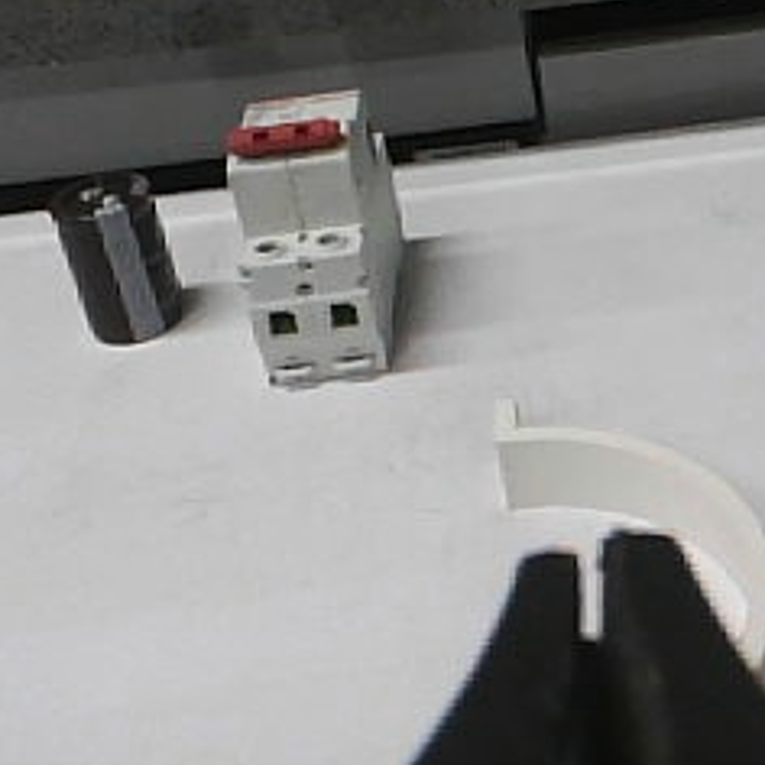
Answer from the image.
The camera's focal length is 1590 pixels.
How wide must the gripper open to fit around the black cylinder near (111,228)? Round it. 3 cm
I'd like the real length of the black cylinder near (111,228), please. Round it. 5 cm
